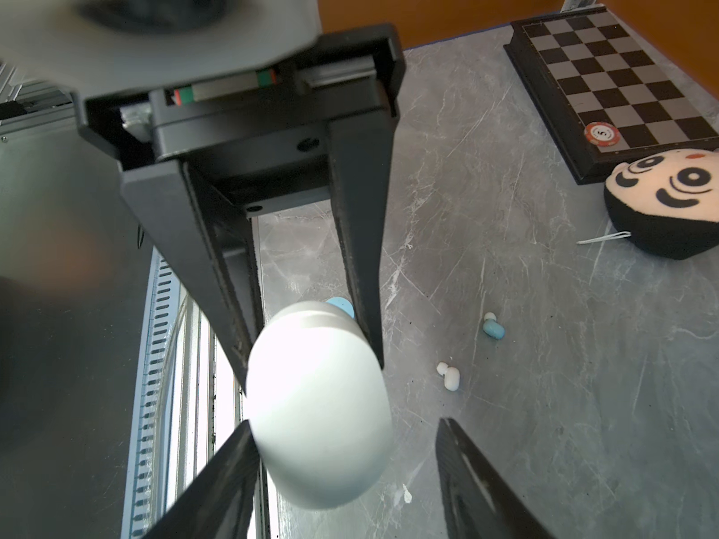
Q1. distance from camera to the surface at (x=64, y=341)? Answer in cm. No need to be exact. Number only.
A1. 37

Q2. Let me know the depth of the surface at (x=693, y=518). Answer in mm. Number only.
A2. 268

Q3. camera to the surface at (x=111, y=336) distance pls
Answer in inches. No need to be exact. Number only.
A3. 15

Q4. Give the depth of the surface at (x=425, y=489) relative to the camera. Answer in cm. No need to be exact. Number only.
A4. 29

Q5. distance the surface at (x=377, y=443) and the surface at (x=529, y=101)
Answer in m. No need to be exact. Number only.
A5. 0.57

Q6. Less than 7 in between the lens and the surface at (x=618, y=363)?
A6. No

